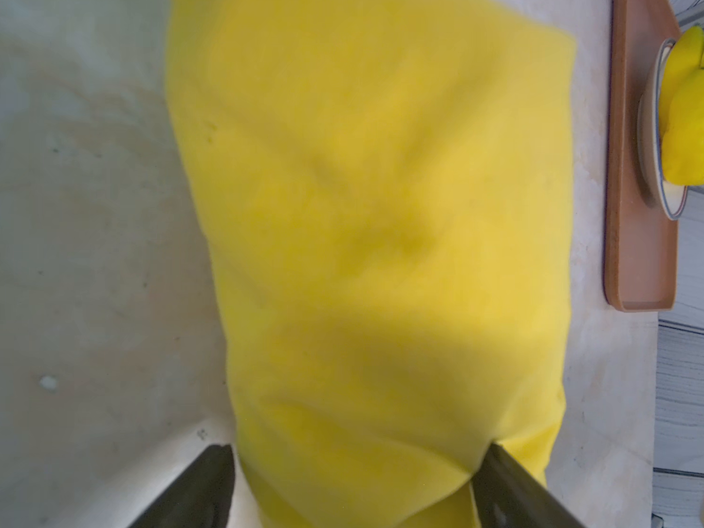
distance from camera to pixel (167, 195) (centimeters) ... 9.7
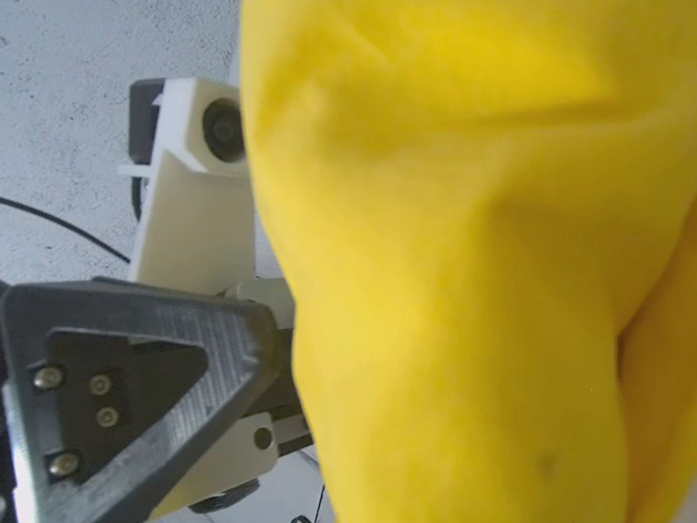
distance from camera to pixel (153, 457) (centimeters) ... 14.5
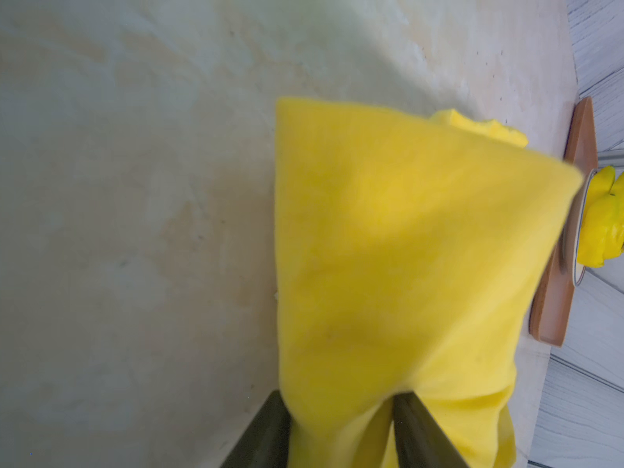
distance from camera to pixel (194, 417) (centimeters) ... 9.2
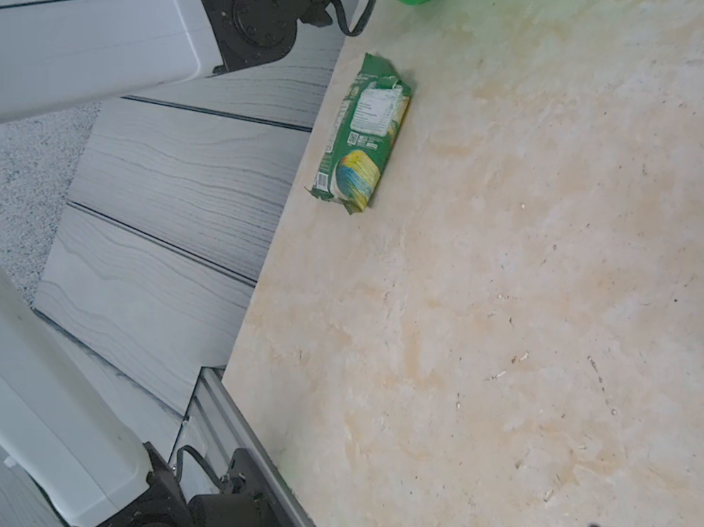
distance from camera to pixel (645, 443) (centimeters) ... 21.4
